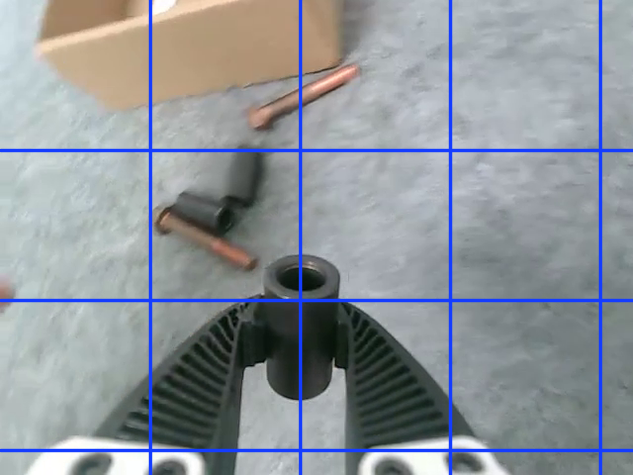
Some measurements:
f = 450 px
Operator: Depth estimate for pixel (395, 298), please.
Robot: Close to 0.227 meters.
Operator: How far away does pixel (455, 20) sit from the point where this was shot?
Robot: It's roughly 0.274 meters from the lens.
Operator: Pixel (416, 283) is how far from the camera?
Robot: Maybe 0.226 meters.
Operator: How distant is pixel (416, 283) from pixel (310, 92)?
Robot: Just about 0.135 meters.
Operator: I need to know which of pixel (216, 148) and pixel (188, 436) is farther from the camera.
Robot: Pixel (216, 148), I'd say.
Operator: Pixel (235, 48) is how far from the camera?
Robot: Maybe 0.273 meters.
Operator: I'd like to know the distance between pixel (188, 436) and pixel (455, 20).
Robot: It's about 0.276 meters.
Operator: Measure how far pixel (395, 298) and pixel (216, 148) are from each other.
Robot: About 0.155 meters apart.
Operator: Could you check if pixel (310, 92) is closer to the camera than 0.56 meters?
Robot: Yes
